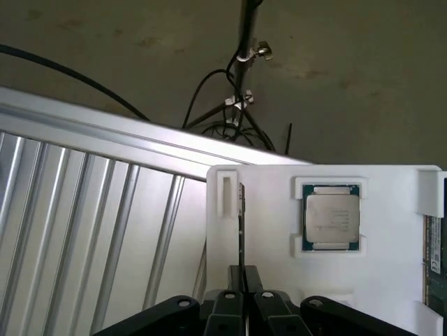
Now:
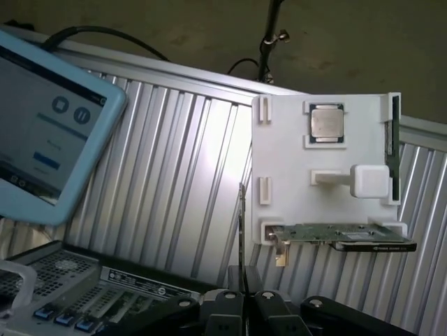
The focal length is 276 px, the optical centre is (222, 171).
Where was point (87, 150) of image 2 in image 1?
out of view
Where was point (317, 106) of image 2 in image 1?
[316, 188]
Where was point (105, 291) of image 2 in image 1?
out of view
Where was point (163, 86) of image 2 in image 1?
[59, 143]
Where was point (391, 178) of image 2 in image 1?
[441, 318]
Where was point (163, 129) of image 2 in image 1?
[58, 217]
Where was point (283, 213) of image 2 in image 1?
out of view
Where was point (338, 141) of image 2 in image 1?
[350, 247]
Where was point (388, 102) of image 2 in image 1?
[437, 187]
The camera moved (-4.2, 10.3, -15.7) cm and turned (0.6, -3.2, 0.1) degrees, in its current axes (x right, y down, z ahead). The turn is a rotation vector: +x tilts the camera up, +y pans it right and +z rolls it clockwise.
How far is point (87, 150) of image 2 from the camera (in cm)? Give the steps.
Match in image 1: out of view, so can't triangulate
Depth by eye ≈ 37.1 cm
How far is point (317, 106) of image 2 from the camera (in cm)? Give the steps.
Match in image 1: (316, 188)
Lens distortion: small
Corrected for the turn = (316, 188) rotated by (-0.6, 3.2, -0.1) degrees = (334, 191)
Shift in y = 191 − 106 = 85 px
Pixels from centre = 191 − 171 = 20 px
Depth = (focal length × move down − pixels from centre × move ahead) / shift = (276 × 10.3 − 20 × (-15.7)) / 85 = (2842.8 − (-314)) / 85 = 3156.8 / 85 = 37.1 cm
